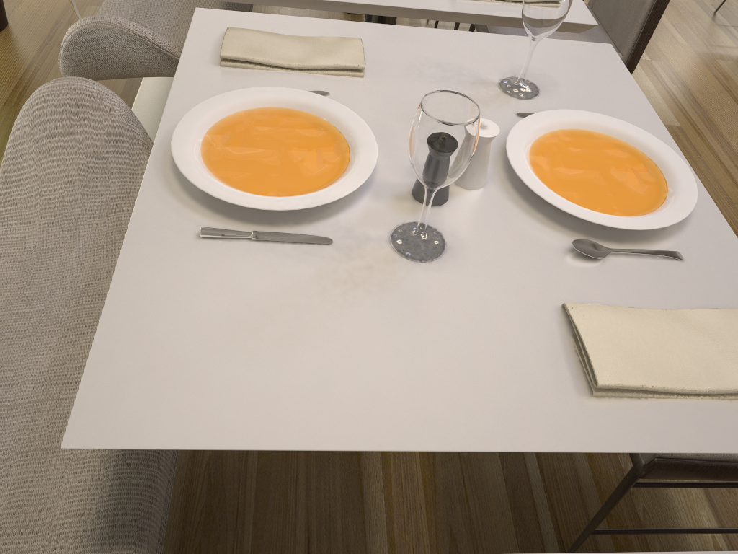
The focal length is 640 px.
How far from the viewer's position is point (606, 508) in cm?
122

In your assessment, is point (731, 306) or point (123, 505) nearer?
point (123, 505)

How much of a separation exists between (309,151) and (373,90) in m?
0.26

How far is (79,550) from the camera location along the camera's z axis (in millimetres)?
818

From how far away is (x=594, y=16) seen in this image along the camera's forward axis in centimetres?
232

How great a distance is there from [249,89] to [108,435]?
0.64 metres

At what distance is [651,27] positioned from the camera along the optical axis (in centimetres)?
202

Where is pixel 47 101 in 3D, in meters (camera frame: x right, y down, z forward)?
(-0.62, -0.29, 1.24)

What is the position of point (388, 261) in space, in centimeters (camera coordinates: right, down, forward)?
(3, 2, 90)

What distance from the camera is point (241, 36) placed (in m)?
1.25

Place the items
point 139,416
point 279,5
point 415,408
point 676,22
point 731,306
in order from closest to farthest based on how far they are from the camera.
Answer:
point 139,416 < point 415,408 < point 731,306 < point 279,5 < point 676,22

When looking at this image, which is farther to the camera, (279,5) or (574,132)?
(279,5)

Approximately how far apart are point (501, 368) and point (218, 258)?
40 cm

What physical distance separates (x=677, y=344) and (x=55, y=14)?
287cm

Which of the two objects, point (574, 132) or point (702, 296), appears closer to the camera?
point (702, 296)

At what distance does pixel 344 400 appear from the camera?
2.40ft

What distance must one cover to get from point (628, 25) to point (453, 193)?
1449mm

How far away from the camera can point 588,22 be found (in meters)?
1.54

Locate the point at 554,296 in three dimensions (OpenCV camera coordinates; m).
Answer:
(0.26, 0.06, 0.89)

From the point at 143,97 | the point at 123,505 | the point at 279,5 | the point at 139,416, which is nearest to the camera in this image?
the point at 139,416

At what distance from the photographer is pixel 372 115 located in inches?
45.3

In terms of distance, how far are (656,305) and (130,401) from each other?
27.5 inches

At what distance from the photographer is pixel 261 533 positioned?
135cm
